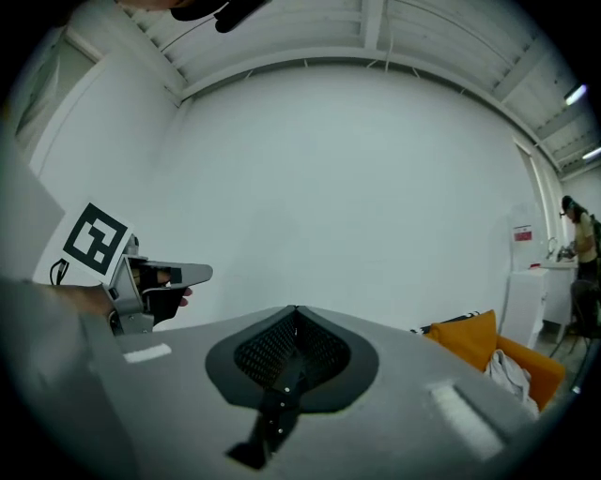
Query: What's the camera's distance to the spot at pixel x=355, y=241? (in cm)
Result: 60.8 cm.
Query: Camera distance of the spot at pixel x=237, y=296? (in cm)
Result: 67.3 cm.
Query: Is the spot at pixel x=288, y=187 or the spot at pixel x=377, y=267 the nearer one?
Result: The spot at pixel x=377, y=267.
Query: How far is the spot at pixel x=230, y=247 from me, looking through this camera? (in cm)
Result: 71.0 cm.
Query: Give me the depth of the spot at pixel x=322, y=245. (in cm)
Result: 63.1 cm.
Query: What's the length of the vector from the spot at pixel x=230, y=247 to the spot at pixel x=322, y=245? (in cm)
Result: 47.8 cm.
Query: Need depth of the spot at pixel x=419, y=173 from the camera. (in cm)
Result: 58.3 cm.
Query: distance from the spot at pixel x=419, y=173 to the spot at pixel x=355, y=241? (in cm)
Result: 52.8 cm.
